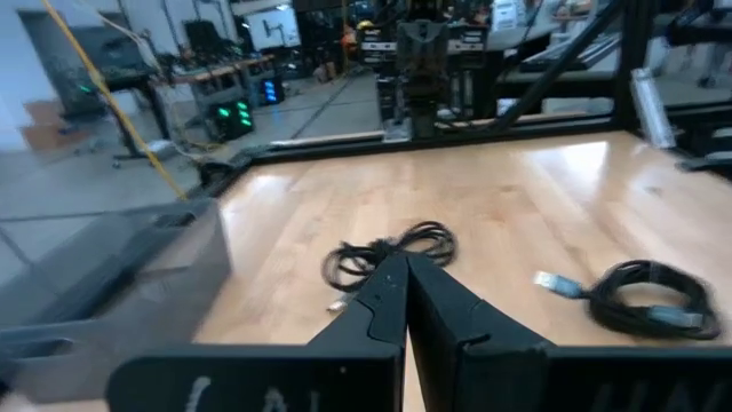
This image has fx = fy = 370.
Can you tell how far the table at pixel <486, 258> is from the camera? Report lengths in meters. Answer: Depth: 0.38 meters.
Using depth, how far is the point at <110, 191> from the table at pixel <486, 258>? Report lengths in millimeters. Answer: Looks like 3872 millimeters.
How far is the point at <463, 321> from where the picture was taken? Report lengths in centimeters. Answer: 7 centimeters, roughly.
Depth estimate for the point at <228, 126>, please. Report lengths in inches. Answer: Roughly 176 inches.
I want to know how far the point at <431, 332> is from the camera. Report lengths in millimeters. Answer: 74 millimeters, roughly.
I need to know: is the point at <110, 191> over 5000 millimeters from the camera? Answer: no
